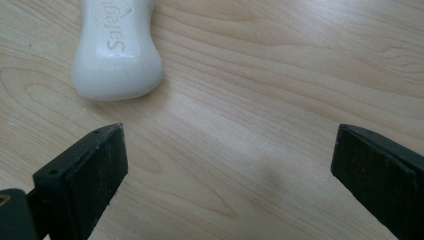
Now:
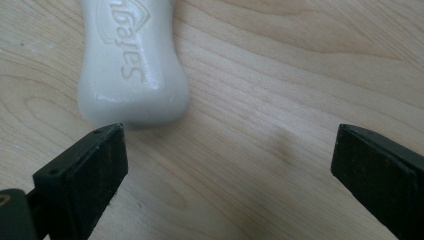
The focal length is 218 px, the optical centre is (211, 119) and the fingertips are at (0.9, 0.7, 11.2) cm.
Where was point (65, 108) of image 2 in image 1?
[59, 91]
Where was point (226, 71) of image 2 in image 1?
[195, 60]
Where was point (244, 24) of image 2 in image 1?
[208, 27]
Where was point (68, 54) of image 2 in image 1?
[67, 51]
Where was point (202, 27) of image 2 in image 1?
[175, 30]
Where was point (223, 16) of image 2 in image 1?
[191, 22]
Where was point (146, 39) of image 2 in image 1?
[128, 23]
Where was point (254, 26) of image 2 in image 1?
[216, 28]
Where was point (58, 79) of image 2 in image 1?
[56, 69]
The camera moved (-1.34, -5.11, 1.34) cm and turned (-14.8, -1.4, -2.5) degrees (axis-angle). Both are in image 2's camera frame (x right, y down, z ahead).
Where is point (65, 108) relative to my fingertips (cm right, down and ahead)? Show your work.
Match in image 1: (59, 91)
Lens distortion: small
With the camera's turn undone = (59, 91) rotated by (14.8, 1.4, 2.5) degrees = (59, 24)
Disparity in y = 24 - 108 = -84 px
Pixels from centre = 24 - 119 = -95 px
Depth = (focal length · move down - pixels from centre · move ahead) / disparity = (218 · (-5.11) - (-95) · 1.34) / (-84) = (-1113.98 - (-127.3)) / (-84) = -986.68 / (-84) = 11.7 cm
Right of the camera = (x - centre x) · depth / focal length = (65 - 211) · 11.7 / 218 = -7.8 cm
Down from the camera = (y - centre y) · depth / focal length = (108 - 119) · 11.7 / 218 = -0.6 cm
From the fingertips = (right, down, depth) - fingertips = (-7.8, -0.6, 11.7) - (0.9, 0.7, 11.2) = (-8.7, -1.3, 0.5) cm
If I closed now, would that point be between the fingertips? no
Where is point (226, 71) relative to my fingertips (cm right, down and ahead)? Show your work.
Match in image 1: (195, 60)
Lens distortion: small
With the camera's turn undone = (195, 60) rotated by (14.8, 1.4, 2.5) degrees = (203, -7)
Disparity in y = -7 - 71 = -78 px
Pixels from centre = -7 - 119 = -126 px
Depth = (focal length · move down - pixels from centre · move ahead) / disparity = (218 · (-5.11) - (-126) · 1.34) / (-78) = (-1113.98 - (-168.84)) / (-78) = -945.14 / (-78) = 12.1 cm
Right of the camera = (x - centre x) · depth / focal length = (226 - 211) · 12.1 / 218 = 0.8 cm
Down from the camera = (y - centre y) · depth / focal length = (71 - 119) · 12.1 / 218 = -2.7 cm
From the fingertips = (right, down, depth) - fingertips = (0.8, -2.7, 12.1) - (0.9, 0.7, 11.2) = (-0.1, -3.4, 0.9) cm
If I closed now, would that point be between the fingertips? no
